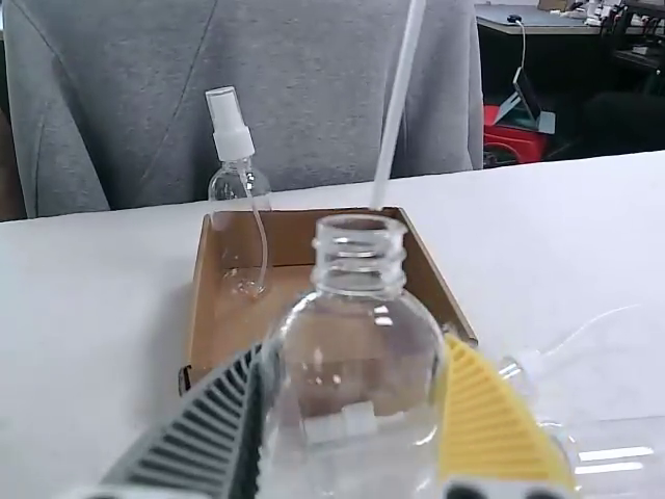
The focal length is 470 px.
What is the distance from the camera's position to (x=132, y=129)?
550 mm

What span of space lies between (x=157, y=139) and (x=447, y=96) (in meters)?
0.372

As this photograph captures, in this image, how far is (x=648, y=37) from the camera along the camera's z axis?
6.195ft

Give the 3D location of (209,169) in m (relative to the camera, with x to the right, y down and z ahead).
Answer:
(-0.157, -0.102, 0.594)

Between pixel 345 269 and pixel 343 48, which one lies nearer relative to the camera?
pixel 345 269

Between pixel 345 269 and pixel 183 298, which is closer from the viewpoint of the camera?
pixel 345 269

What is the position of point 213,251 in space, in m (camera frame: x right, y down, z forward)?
(-0.094, 0.000, 0.366)

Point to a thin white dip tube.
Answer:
(394,104)

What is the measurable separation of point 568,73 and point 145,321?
2.283 metres

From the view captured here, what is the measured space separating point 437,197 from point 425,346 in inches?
16.82

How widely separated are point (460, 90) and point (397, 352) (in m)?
0.567

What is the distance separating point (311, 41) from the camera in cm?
51.2

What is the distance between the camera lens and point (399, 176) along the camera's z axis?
2.233 feet

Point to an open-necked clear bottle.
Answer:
[353, 344]

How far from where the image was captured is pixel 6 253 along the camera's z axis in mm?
436

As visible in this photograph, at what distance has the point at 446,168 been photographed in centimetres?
66.2

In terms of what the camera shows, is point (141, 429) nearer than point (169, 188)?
Yes

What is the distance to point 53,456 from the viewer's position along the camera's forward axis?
262mm

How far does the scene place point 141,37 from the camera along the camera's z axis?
49.2 centimetres
